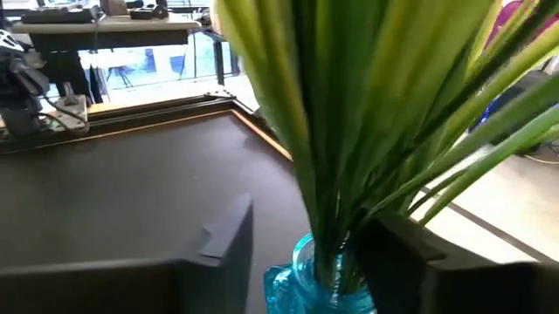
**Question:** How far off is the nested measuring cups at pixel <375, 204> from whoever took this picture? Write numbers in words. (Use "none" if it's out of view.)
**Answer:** none

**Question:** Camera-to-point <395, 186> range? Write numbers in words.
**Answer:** eighty-seven millimetres

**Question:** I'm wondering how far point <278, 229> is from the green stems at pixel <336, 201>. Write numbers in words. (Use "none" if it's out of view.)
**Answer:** two hundred fifty-one millimetres

